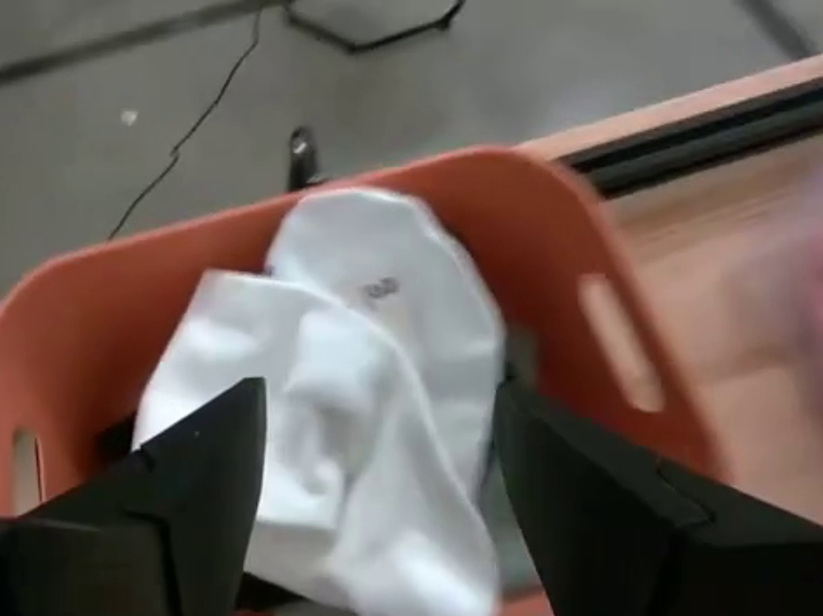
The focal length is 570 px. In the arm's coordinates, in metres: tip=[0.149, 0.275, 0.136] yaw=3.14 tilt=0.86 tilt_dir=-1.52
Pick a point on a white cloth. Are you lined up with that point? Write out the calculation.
White cloth: pixel (362, 383)
Going straight down, the gripper lands at: (380, 489)
Error right in the image ~ -0.004 m
Error up in the image ~ 0.029 m
Image right, in the arm's axes = (cos(yaw), sin(yaw)) = (cos(3.14), sin(3.14)) = (-1.000, 0.002)
Image up, in the arm's axes = (-sin(yaw), cos(yaw)) = (-0.002, -1.000)
Move = error right * image right + error up * image up = -0.004 * (-1.000, 0.002) + 0.029 * (-0.002, -1.000) = (0.004, -0.029) m
Target = tip + move = (0.149, 0.275) + (0.004, -0.029) = (0.153, 0.246) m
Distance to move = sqrt(0.004**2 + (-0.029)**2) = 0.029 m
Lined up (within 0.02 m)? 0.029 >= 0.02, so no
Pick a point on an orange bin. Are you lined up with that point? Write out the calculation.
Orange bin: pixel (84, 331)
Going straight down, the gripper lands at: (380, 489)
Error right in the image ~ -0.102 m
Error up in the image ~ 0.057 m
Image right, in the arm's axes = (cos(yaw), sin(yaw)) = (cos(3.14), sin(3.14)) = (-1.000, 0.002)
Image up, in the arm's axes = (-sin(yaw), cos(yaw)) = (-0.002, -1.000)
Move = error right * image right + error up * image up = -0.102 * (-1.000, 0.002) + 0.057 * (-0.002, -1.000) = (0.102, -0.057) m
Target = tip + move = (0.149, 0.275) + (0.102, -0.057) = (0.251, 0.218) m
Distance to move = sqrt(0.102**2 + (-0.057)**2) = 0.117 m
Lined up (within 0.02 m)? 0.117 >= 0.02, so no
